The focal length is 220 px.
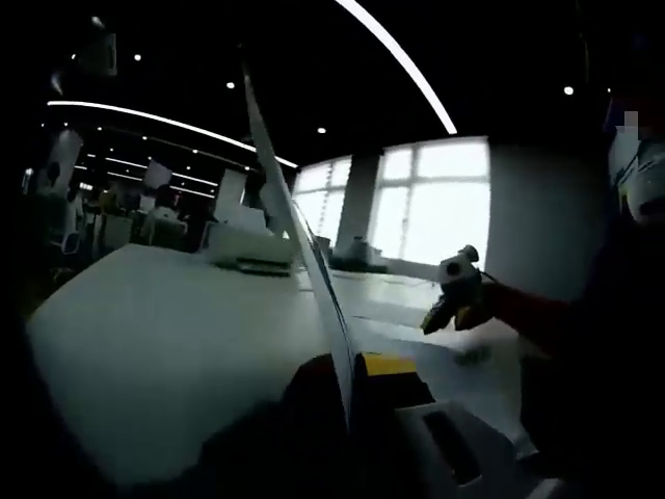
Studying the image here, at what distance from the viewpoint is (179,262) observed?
0.551 meters

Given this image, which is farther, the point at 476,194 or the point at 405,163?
the point at 405,163

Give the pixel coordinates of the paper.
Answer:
(301, 239)

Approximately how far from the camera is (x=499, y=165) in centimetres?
209.1

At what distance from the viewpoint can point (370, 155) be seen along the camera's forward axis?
11.285 ft

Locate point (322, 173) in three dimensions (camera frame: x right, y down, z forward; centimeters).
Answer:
(-57.9, -157.1, 427.9)

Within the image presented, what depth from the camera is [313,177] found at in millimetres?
4473

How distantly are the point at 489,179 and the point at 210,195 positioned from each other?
642.9cm

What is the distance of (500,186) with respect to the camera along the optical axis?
207.9 cm

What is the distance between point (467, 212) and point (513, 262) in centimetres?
82.7

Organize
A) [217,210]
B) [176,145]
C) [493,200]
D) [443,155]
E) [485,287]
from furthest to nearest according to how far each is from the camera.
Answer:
1. [217,210]
2. [176,145]
3. [443,155]
4. [493,200]
5. [485,287]

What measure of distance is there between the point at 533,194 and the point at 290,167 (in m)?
5.168

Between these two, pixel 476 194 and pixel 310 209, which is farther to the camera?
pixel 310 209

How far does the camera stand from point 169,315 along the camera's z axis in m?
0.209

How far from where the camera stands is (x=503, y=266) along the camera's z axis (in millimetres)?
1981

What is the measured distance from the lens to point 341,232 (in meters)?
3.602

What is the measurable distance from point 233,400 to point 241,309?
23.6cm

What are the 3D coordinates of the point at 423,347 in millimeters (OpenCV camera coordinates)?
(111, 150, 300)
